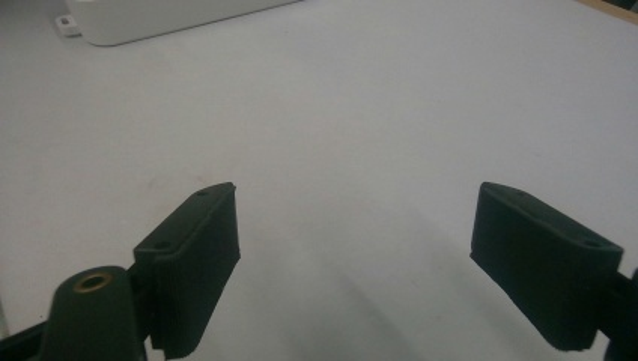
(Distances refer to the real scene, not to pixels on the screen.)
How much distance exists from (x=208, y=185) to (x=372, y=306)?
9.5 cm

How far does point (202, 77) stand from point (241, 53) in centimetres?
3.8

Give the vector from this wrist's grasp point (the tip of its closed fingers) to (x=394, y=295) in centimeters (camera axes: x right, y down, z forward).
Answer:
(2.3, 4.1, 2.2)

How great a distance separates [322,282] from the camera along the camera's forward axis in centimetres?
13.5

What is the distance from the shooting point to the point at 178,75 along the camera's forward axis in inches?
8.50

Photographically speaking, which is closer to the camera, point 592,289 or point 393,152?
point 592,289

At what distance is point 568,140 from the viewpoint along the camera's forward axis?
203 mm

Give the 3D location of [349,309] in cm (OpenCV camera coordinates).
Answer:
(1.2, 5.1, 12.9)

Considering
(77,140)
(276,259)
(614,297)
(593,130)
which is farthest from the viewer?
(593,130)

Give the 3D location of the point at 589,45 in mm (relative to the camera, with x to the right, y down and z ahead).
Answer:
(236, -117, 283)

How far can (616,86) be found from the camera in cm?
24.5

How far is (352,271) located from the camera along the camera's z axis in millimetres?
139

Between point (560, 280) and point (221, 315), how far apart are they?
109 mm

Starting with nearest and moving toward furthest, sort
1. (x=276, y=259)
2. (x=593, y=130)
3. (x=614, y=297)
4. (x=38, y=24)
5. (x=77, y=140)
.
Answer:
(x=614, y=297), (x=276, y=259), (x=77, y=140), (x=593, y=130), (x=38, y=24)

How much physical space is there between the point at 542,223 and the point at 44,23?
333 mm

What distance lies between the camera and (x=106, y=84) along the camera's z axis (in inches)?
8.05

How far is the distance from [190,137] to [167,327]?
13.5 cm

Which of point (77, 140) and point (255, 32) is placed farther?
point (255, 32)

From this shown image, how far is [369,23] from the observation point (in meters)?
0.28

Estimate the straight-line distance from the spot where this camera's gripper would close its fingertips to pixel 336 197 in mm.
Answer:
51

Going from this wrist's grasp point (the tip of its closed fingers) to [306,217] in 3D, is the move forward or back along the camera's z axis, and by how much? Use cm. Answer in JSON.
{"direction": "forward", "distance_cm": 4.2}

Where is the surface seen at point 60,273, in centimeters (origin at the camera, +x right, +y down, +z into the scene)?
(-10.3, 3.7, 13.0)

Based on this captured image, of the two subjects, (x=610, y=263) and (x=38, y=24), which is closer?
(x=610, y=263)

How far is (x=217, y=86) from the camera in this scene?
21.2cm

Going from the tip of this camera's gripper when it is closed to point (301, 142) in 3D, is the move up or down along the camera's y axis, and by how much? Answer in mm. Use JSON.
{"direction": "up", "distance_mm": 28}

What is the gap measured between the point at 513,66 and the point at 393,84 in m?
0.11

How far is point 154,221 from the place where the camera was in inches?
5.78
